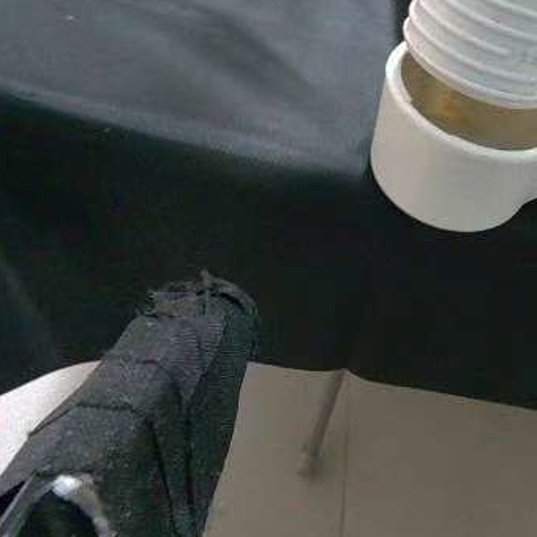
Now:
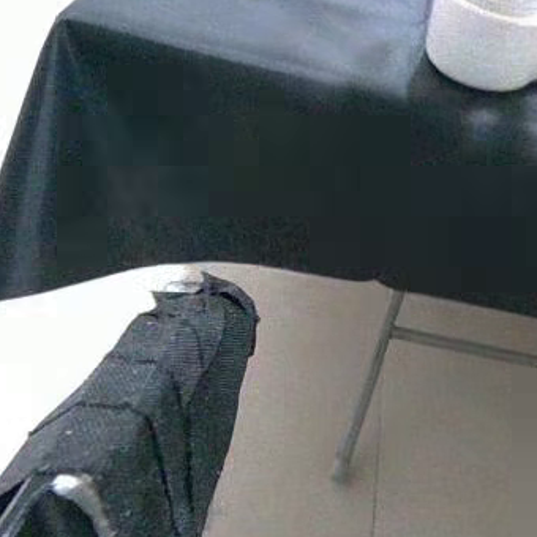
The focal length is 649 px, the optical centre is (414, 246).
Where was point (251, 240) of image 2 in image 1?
hidden
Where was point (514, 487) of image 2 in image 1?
[487, 474]
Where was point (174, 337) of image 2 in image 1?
on the gripper
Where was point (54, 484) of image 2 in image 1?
on the gripper
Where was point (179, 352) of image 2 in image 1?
on the gripper
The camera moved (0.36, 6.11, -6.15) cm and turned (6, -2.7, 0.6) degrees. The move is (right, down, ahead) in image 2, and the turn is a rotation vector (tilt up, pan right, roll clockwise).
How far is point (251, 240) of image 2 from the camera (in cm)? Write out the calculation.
Same point in image 1: hidden, so can't triangulate
Depth by eye ~ 30.5 cm
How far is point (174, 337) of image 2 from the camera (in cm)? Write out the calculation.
Same point in image 1: it moves with the camera, so can't triangulate
Depth by eye ~ 7.8 cm
